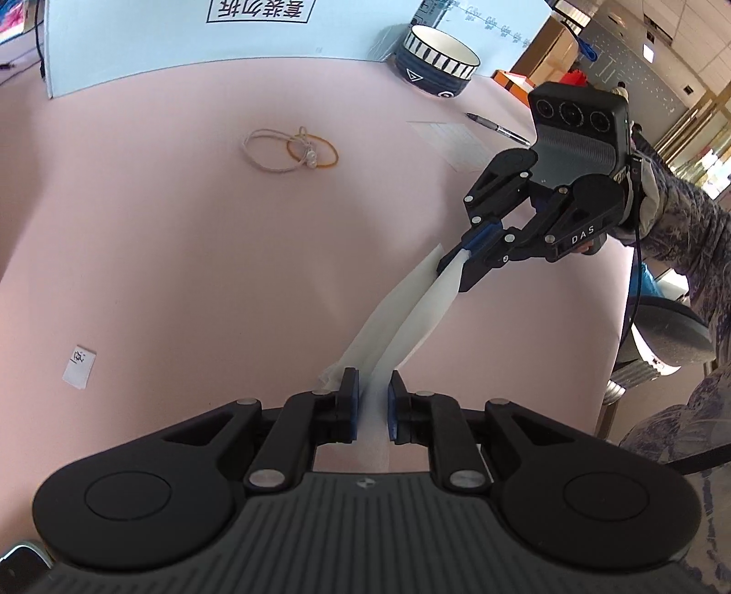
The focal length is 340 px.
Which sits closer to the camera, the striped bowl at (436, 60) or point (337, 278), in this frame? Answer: The nearer one is point (337, 278).
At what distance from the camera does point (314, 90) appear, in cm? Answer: 31.6 centimeters, roughly.
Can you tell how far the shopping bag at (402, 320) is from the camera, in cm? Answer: I'd say 19.9 centimeters.
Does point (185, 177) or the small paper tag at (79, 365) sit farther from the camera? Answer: Point (185, 177), it's more distant.
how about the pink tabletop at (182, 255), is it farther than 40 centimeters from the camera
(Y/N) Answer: N
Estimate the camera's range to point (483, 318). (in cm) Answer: Around 23.6 centimeters.
